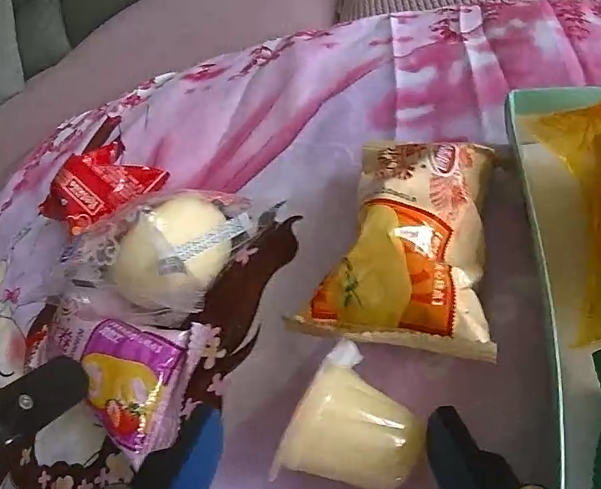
Along the viewing direction, how far away is the spot at pixel [586, 101]?

Approximately 143 mm

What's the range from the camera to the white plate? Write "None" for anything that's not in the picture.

None

